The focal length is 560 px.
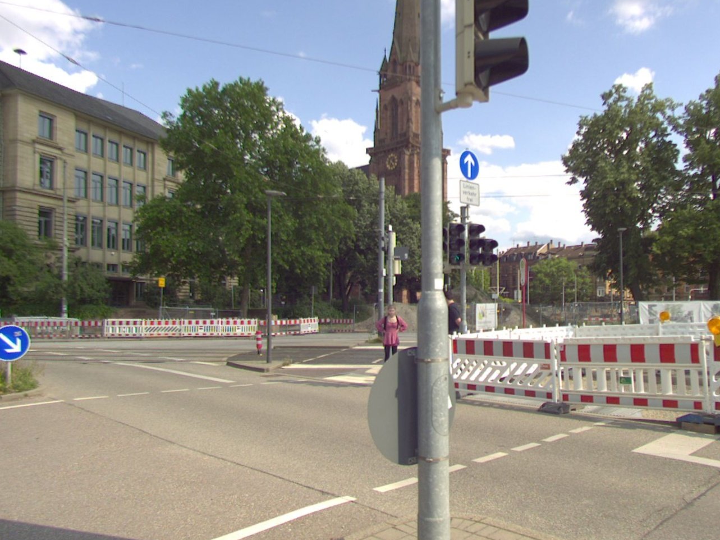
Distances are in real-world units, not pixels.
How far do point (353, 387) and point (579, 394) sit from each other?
4636 mm

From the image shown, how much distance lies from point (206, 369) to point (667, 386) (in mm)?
12232

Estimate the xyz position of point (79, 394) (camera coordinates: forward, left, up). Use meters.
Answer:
(11.04, 5.20, -2.27)

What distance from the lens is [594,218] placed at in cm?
4536

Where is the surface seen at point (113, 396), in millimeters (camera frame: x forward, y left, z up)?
(10781, 4493, -2262)

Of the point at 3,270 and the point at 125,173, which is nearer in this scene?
the point at 3,270

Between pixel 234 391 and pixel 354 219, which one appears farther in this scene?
pixel 354 219

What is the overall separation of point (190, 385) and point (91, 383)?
238 centimetres

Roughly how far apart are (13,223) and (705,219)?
2194 inches

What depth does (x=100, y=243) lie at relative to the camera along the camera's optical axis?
58914 mm

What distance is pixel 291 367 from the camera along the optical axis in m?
15.9

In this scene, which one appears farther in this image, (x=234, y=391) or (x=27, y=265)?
(x=27, y=265)

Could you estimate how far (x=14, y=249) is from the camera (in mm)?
43846

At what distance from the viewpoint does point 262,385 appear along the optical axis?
494 inches

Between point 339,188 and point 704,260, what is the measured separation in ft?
111

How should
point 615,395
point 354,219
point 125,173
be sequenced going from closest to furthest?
point 615,395, point 354,219, point 125,173

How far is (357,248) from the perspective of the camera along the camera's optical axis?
57936 mm

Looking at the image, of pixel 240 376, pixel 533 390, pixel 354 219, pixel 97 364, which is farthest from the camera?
pixel 354 219

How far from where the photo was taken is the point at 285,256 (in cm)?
4787

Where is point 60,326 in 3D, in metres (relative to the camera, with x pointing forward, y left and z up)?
(34.26, 17.04, -3.25)

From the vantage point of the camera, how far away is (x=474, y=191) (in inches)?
430

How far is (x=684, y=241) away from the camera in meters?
40.0

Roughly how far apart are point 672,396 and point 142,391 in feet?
33.5
